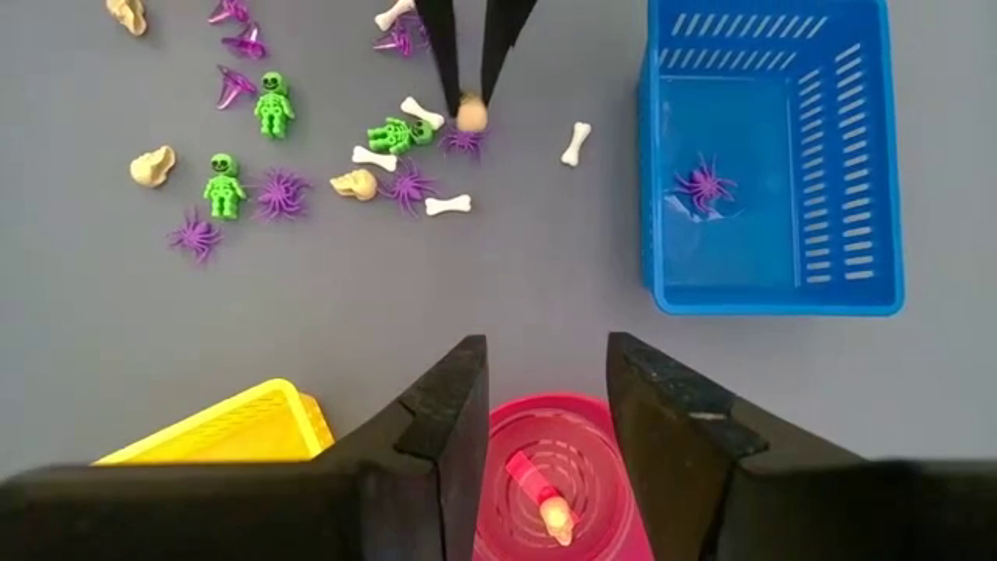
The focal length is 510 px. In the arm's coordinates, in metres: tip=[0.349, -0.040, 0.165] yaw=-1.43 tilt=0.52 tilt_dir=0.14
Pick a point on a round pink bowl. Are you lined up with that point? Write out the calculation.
Round pink bowl: at (555, 483)
Where the gripper would land: (515, 361)
Gap right in the image ≈ 0.021 m
Gap up in the image ≈ -0.065 m
Image right, in the arm's axes = (cos(yaw), sin(yaw)) = (cos(-1.43), sin(-1.43)) = (0.140, -0.990)
Image up, in the arm's axes = (-sin(yaw), cos(yaw)) = (0.990, 0.140)
Move = gap right × image right + gap up × image up = 0.021 × (0.140, -0.990) + (-0.065) × (0.990, 0.140) = (-0.061, -0.030) m
Goal = tip + move = (0.349, -0.040) + (-0.061, -0.030) = (0.288, -0.070) m
Distance to move = √((-0.061)² + (-0.030)²) = 0.068 m
Lined up (within 0.02 m)? 0.068 ≥ 0.02, so no
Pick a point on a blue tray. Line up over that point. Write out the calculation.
Blue tray: at (773, 156)
Where the gripper would land: (515, 361)
Gap right in the image ≈ 0.145 m
Gap up in the image ≈ 0.114 m
Image right, in the arm's axes = (cos(yaw), sin(yaw)) = (cos(-1.43), sin(-1.43)) = (0.140, -0.990)
Image up, in the arm's axes = (-sin(yaw), cos(yaw)) = (0.990, 0.140)
Move = gap right × image right + gap up × image up = 0.145 × (0.140, -0.990) + 0.114 × (0.990, 0.140) = (0.133, -0.128) m
Goal = tip + move = (0.349, -0.040) + (0.133, -0.128) = (0.482, -0.168) m
Distance to move = √(0.133² + (-0.128)²) = 0.185 m
Lined up before the move (within 0.02 m)? 0.185 ≥ 0.02, so no
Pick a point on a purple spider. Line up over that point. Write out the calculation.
Purple spider: at (703, 184)
Where the gripper would land: (515, 361)
Gap right in the image ≈ 0.104 m
Gap up in the image ≈ 0.096 m
Image right, in the arm's axes = (cos(yaw), sin(yaw)) = (cos(-1.43), sin(-1.43)) = (0.140, -0.990)
Image up, in the arm's axes = (-sin(yaw), cos(yaw)) = (0.990, 0.140)
Move = gap right × image right + gap up × image up = 0.104 × (0.140, -0.990) + 0.096 × (0.990, 0.140) = (0.110, -0.090) m
Goal = tip + move = (0.349, -0.040) + (0.110, -0.090) = (0.459, -0.130) m
Distance to move = √(0.110² + (-0.090)²) = 0.142 m
Lined up before the move (within 0.02 m)? 0.142 ≥ 0.02, so no
